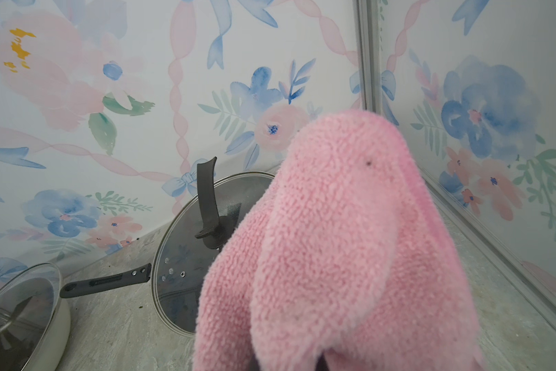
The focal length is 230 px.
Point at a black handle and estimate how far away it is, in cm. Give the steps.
Location: (137, 275)
Endpoints: (59, 294), (150, 271)
Size in pixels = √((150 − 59)² + (294 − 271)²) = 94 px
Physical size ≈ 17.4 cm
Depth = focal length × physical size / size in pixels = 230 × 17.4 / 94 = 42.6 cm
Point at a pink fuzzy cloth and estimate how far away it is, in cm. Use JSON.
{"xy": [336, 275], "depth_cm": 7.1}
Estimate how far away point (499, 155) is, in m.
0.331
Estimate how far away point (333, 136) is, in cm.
7.9
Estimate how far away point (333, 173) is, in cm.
7.6
